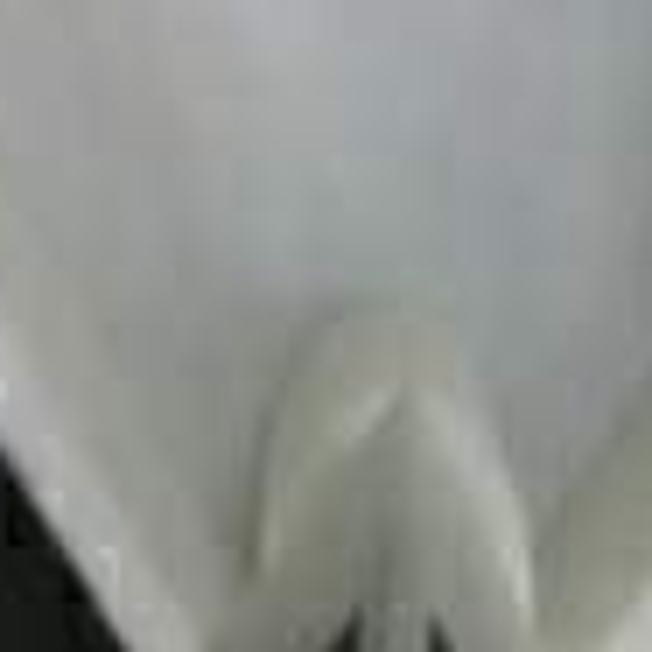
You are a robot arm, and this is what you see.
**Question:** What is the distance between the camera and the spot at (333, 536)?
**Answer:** 10.6 centimetres.

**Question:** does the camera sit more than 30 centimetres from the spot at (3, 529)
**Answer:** Nope.

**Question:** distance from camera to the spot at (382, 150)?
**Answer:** 14.9 centimetres.

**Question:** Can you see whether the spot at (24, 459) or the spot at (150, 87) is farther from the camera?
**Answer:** The spot at (150, 87).

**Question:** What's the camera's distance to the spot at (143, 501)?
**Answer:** 14.1 centimetres.

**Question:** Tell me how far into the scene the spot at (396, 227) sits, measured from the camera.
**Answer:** 15.1 centimetres.

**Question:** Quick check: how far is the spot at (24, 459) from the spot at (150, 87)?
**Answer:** 3.5 centimetres.

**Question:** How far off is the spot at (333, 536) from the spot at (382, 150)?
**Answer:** 5.0 centimetres.

